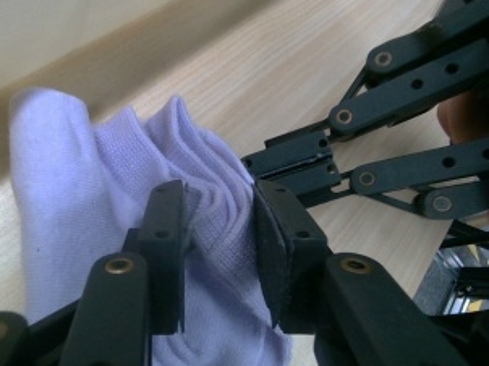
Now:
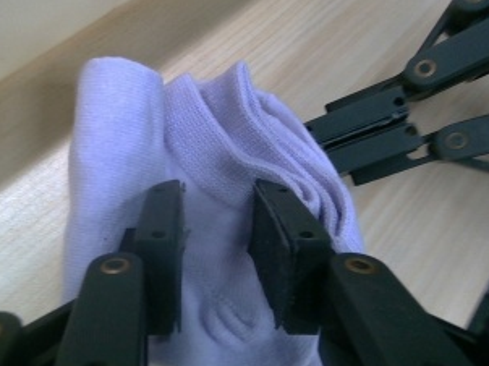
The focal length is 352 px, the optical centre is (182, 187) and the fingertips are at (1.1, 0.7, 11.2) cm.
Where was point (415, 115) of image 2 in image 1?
[336, 156]
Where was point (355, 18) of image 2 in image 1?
[297, 66]
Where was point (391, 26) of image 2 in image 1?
[329, 74]
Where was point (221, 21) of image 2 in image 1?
[174, 64]
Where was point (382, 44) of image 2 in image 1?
[321, 89]
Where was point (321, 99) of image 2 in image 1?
[263, 137]
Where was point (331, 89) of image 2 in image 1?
[273, 129]
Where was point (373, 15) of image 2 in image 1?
[313, 64]
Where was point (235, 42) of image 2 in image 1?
[187, 84]
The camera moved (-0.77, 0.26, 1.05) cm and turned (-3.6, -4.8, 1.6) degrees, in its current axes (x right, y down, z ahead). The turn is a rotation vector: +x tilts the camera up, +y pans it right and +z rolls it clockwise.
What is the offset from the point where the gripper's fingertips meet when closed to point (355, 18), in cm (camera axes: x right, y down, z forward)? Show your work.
Match in image 1: (297, 66)
Lens distortion: small
Corrected for the turn = (297, 66) rotated by (3.6, 4.8, -1.6) degrees = (330, 33)
Shift in x = 330 - 355 = -25 px
Pixels from centre = 330 - 182 = 148 px
Depth = (focal length · move right - pixels from centre · move ahead) / shift = (352 · (-0.77) - 148 · 1.05) / (-25) = (-271.04 - 155.4) / (-25) = -426.44 / (-25) = 17.1 cm
Right of the camera = (x - centre x) · depth / focal length = (355 - 182) · 17.1 / 352 = 8.4 cm
Down from the camera = (y - centre y) · depth / focal length = (18 - 187) · 17.1 / 352 = -8.2 cm
Offset = (right, down, depth) - fingertips = (8.4, -8.2, 17.1) - (1.1, 0.7, 11.2) = (7.3, -8.9, 5.9) cm
Between the fingers? no
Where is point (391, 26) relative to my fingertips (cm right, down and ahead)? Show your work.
Match in image 1: (329, 74)
Lens distortion: small
Corrected for the turn = (329, 74) rotated by (3.6, 4.8, -1.6) degrees = (365, 39)
Shift in x = 365 - 391 = -26 px
Pixels from centre = 365 - 182 = 183 px
Depth = (focal length · move right - pixels from centre · move ahead) / shift = (352 · (-0.77) - 183 · 1.05) / (-26) = (-271.04 - 192.15) / (-26) = -463.19 / (-26) = 17.8 cm
Right of the camera = (x - centre x) · depth / focal length = (391 - 182) · 17.8 / 352 = 10.6 cm
Down from the camera = (y - centre y) · depth / focal length = (26 - 187) · 17.8 / 352 = -8.1 cm
Offset = (right, down, depth) - fingertips = (10.6, -8.1, 17.8) - (1.1, 0.7, 11.2) = (9.5, -8.8, 6.6) cm
Between the fingers? no
